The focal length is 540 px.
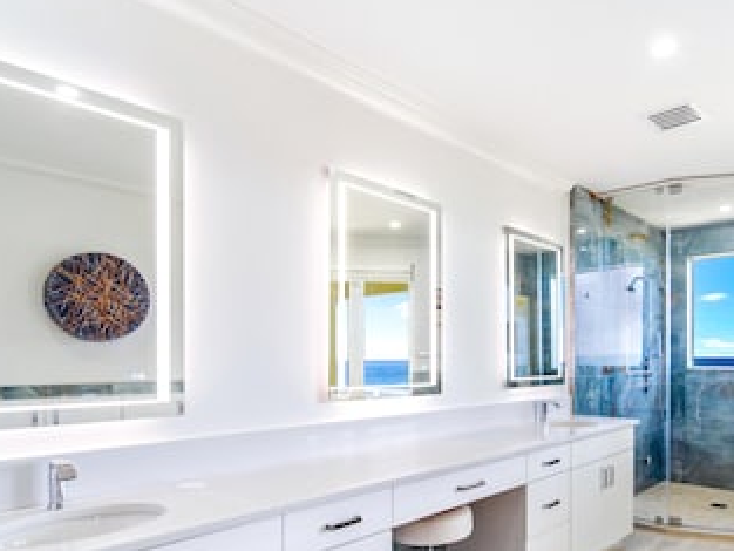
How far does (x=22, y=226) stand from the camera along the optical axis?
70.8 inches

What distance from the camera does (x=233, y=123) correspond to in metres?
2.26

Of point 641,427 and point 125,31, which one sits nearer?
point 125,31

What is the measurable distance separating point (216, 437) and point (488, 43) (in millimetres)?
1826

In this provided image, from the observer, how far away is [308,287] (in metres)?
2.36

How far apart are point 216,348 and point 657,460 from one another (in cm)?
393

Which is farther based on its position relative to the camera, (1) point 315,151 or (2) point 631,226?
(2) point 631,226

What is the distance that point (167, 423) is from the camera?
193 centimetres

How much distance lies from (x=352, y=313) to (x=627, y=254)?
9.35 ft

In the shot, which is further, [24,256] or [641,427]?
[641,427]

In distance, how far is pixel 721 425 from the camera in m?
4.16

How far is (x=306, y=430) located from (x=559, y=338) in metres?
2.11

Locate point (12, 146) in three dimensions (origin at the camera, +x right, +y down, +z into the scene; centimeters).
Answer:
(-94, -33, 182)

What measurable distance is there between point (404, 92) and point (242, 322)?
133 centimetres

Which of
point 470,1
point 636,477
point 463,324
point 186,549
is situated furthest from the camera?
point 636,477

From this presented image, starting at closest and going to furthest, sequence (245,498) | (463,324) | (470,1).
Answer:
(245,498), (470,1), (463,324)

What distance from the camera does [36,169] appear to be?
1850mm

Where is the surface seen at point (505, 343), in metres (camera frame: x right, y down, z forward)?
(0.88, 0.43, 3.24)

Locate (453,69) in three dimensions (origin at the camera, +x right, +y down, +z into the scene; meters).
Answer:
(0.42, -0.87, 2.49)

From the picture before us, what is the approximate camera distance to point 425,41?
7.56ft

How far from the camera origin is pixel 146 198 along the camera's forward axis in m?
2.01

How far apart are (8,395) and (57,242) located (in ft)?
1.49

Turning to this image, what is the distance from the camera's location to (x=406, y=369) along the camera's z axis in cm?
266
